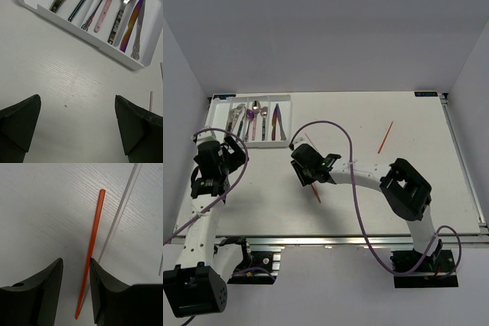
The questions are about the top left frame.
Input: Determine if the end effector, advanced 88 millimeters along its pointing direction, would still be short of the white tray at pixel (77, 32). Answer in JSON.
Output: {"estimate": true}
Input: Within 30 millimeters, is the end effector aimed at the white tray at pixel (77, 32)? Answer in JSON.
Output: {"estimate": false}
